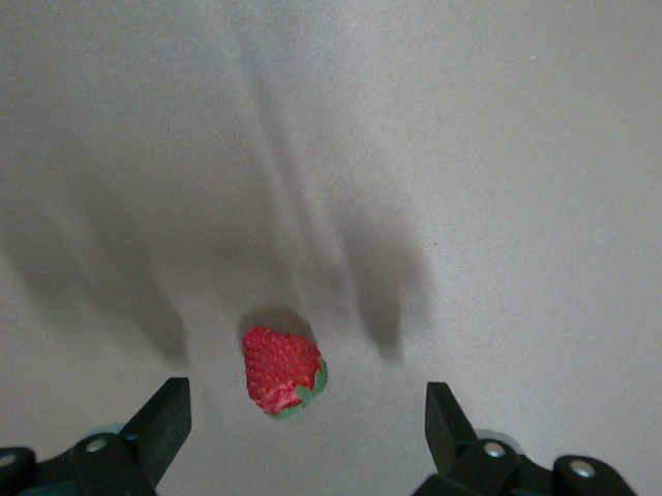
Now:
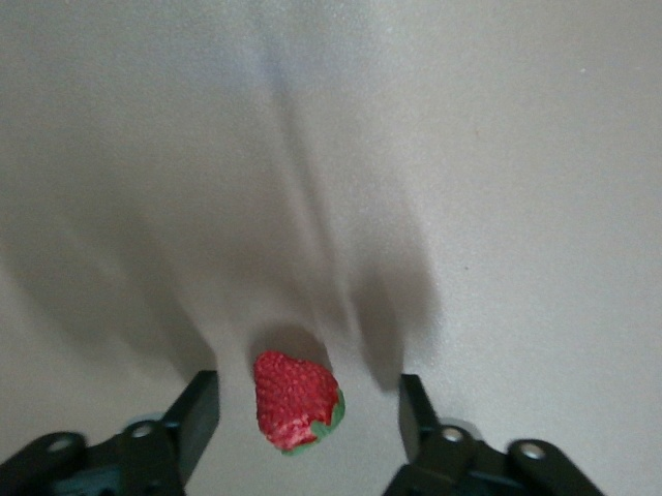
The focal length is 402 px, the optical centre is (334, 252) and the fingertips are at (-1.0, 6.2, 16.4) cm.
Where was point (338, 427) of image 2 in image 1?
[322, 392]
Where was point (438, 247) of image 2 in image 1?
[408, 225]
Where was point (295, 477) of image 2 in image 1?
[285, 444]
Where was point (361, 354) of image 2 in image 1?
[344, 329]
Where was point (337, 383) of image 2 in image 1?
[320, 353]
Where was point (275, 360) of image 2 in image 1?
[262, 334]
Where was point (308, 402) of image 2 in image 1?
[292, 369]
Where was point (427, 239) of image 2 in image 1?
[399, 217]
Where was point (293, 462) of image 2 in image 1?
[283, 429]
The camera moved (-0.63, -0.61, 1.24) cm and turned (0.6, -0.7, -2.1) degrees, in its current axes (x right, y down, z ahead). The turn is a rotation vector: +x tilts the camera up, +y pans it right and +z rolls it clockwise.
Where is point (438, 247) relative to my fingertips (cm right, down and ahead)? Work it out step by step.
Match in image 1: (408, 225)
Lens distortion: small
With the camera's turn undone = (408, 225) rotated by (-0.6, 0.7, 2.1) degrees = (414, 232)
Shift in x = 414 - 438 = -24 px
Pixels from centre = 414 - 334 = 80 px
Depth = (focal length · move right - pixels from centre · move ahead) / shift = (402 · (-0.63) - 80 · 1.24) / (-24) = (-253.26 - 99.2) / (-24) = -352.46 / (-24) = 14.7 cm
Right of the camera = (x - centre x) · depth / focal length = (438 - 334) · 14.7 / 402 = 3.8 cm
Down from the camera = (y - centre y) · depth / focal length = (247 - 252) · 14.7 / 402 = -0.2 cm
From the fingertips = (right, down, depth) - fingertips = (3.8, -0.2, 14.7) - (-1.0, 6.2, 16.4) = (4.8, -6.4, -1.7) cm
Between the fingers? no
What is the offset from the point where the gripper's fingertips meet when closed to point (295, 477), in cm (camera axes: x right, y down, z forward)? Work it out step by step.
Match in image 1: (285, 444)
Lens distortion: small
With the camera's turn undone = (285, 444) rotated by (-0.6, 0.7, 2.1) degrees = (283, 447)
Shift in y = 447 - 477 = -30 px
Pixels from centre = 447 - 252 = 195 px
Depth = (focal length · move down - pixels from centre · move ahead) / shift = (402 · (-0.61) - 195 · 1.24) / (-30) = (-245.22 - 241.8) / (-30) = -487.02 / (-30) = 16.2 cm
Right of the camera = (x - centre x) · depth / focal length = (295 - 334) · 16.2 / 402 = -1.6 cm
Down from the camera = (y - centre y) · depth / focal length = (477 - 252) · 16.2 / 402 = 9.1 cm
From the fingertips = (right, down, depth) - fingertips = (-1.6, 9.1, 16.2) - (-1.0, 6.2, 16.4) = (-0.6, 2.9, -0.2) cm
Between the fingers? no
